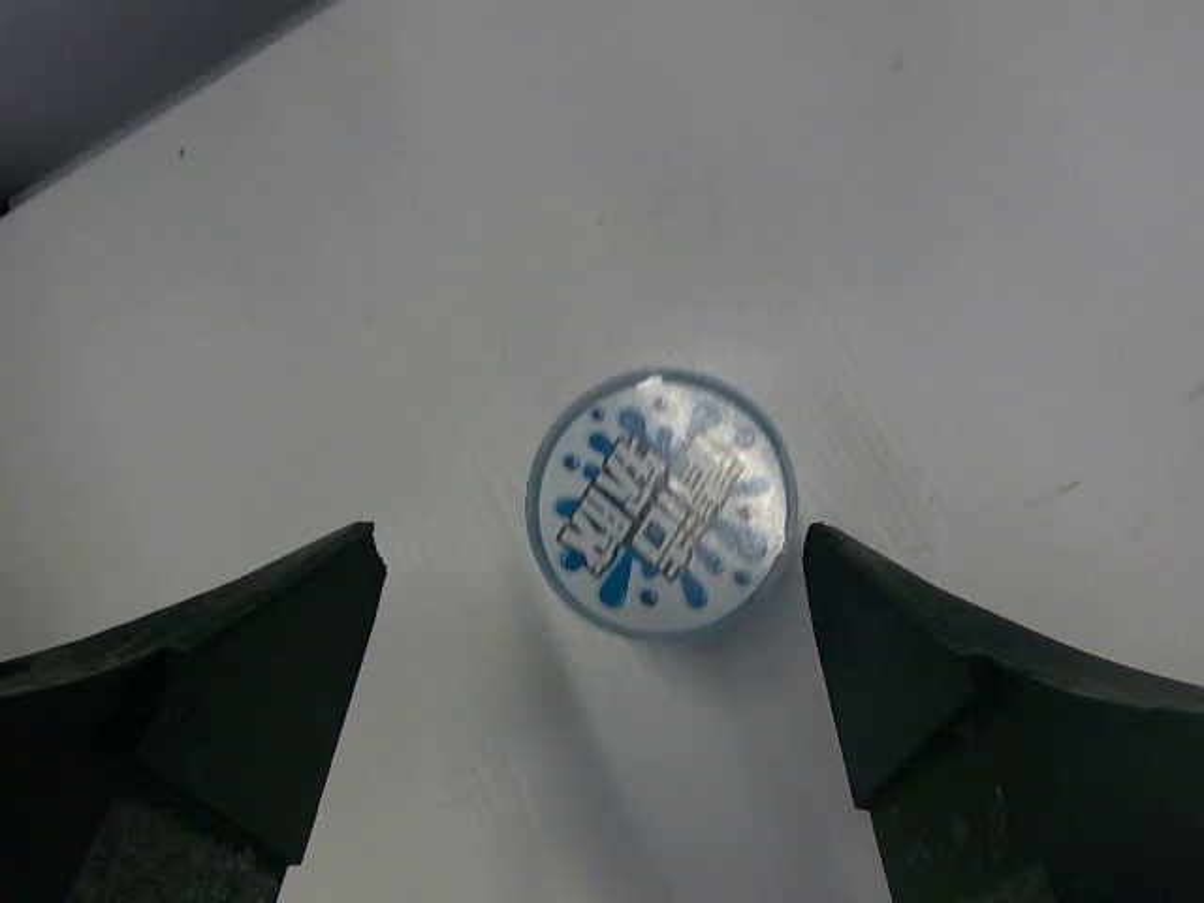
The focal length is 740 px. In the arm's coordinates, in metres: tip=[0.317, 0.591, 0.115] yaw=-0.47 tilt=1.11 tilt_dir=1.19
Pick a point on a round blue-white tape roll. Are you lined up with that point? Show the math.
Round blue-white tape roll: at (663, 497)
Where the gripper would land, going straight down: (610, 550)
Error right in the image ≈ 0.012 m
Error up in the image ≈ 0.012 m
Image right, in the arm's axes = (cos(yaw), sin(yaw)) = (cos(-0.47), sin(-0.47)) = (0.892, -0.453)
Image up, in the arm's axes = (-sin(yaw), cos(yaw)) = (0.453, 0.892)
Move = error right × image right + error up × image up = 0.012 × (0.892, -0.453) + 0.012 × (0.453, 0.892) = (0.016, 0.005) m
Goal = tip + move = (0.317, 0.591) + (0.016, 0.005) = (0.333, 0.596) m
Distance to move = √(0.016² + 0.005²) = 0.017 m
Lined up (within 0.02 m)? 0.017 < 0.02, so yes
